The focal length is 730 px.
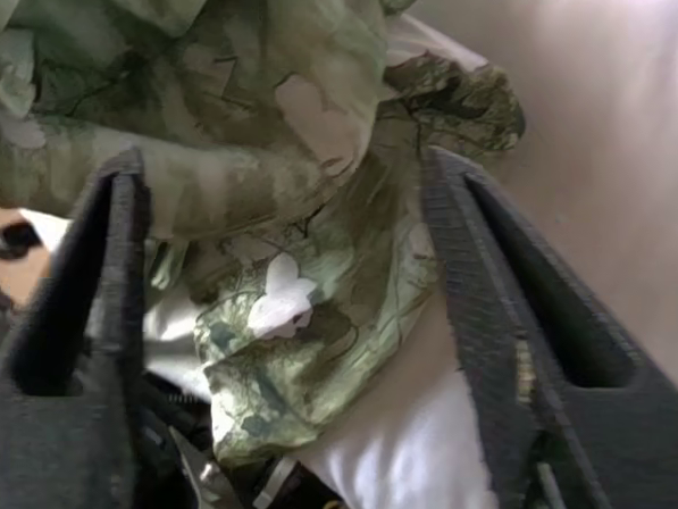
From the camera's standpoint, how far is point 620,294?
13.66 inches

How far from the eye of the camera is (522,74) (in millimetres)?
352

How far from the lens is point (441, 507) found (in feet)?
1.29

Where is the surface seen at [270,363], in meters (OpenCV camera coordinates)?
(-0.040, 0.061, 0.416)

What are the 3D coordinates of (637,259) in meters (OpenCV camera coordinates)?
(0.129, 0.001, 0.343)

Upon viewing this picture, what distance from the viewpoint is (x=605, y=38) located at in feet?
1.10

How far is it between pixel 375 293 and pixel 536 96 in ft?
0.41

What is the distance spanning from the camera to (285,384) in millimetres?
416

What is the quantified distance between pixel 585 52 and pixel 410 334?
157mm

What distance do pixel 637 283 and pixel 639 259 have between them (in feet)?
0.04

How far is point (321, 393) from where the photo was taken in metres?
0.41

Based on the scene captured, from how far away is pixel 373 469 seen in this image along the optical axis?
0.41 metres

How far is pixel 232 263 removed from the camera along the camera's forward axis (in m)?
0.42

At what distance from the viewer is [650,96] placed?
32.7cm

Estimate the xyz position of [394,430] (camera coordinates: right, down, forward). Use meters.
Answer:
(0.027, 0.090, 0.394)

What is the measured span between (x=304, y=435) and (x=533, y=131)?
0.675 ft
